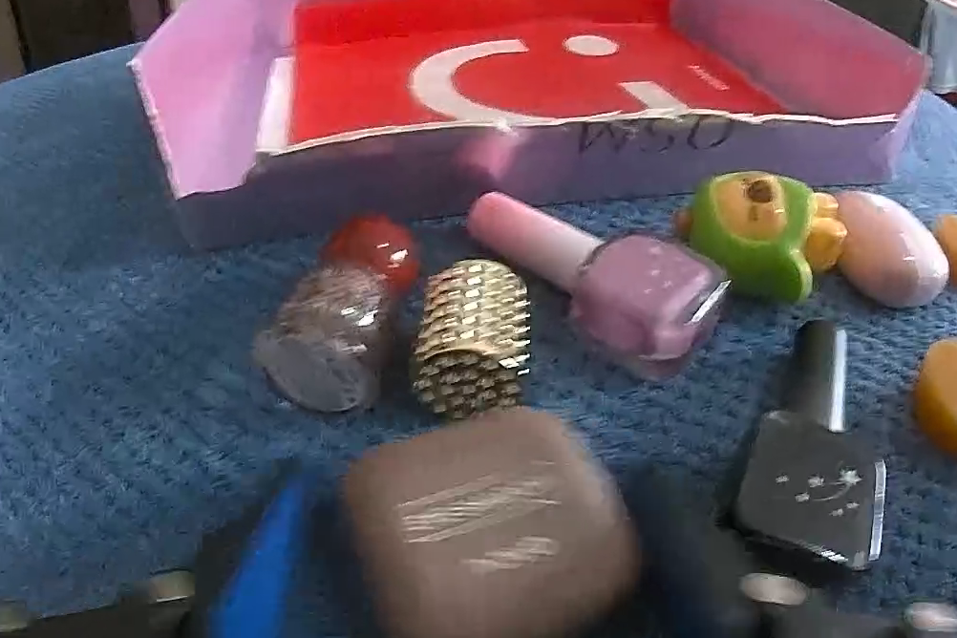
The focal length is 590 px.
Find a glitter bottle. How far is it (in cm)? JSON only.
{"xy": [337, 331], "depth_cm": 12.5}
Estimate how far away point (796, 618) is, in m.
0.065
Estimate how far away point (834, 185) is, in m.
0.224
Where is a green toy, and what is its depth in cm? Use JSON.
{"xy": [753, 231], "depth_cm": 15.1}
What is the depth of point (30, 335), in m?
0.154
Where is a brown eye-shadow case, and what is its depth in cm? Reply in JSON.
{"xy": [490, 551], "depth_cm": 9.4}
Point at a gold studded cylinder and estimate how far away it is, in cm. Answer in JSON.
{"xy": [471, 341], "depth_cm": 12.4}
